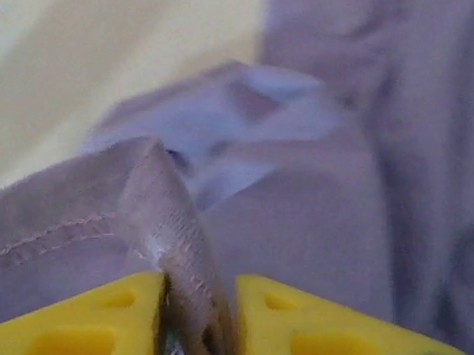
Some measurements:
The lateral shift required before the jaws line up with the purple cloth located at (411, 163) is 10 cm to the right.
The purple cloth appears at a camera distance of 24 cm.
